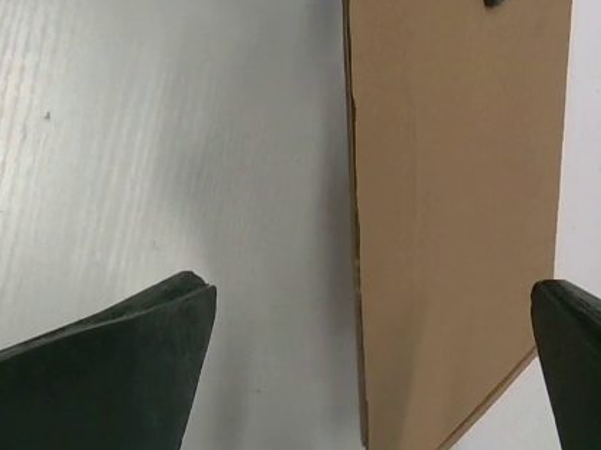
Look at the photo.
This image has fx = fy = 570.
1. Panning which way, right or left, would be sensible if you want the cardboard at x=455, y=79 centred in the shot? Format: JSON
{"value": "right"}
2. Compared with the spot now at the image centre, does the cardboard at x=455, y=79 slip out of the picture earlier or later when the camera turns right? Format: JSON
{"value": "later"}
